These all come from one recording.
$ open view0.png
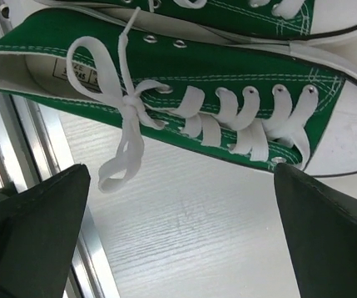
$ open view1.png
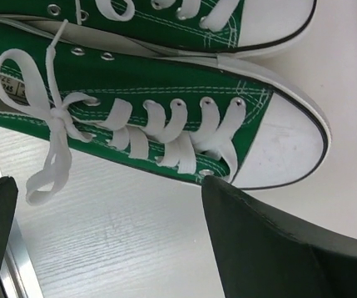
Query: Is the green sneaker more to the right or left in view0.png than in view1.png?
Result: right
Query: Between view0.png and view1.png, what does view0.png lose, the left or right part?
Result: right
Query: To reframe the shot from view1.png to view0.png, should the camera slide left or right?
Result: left
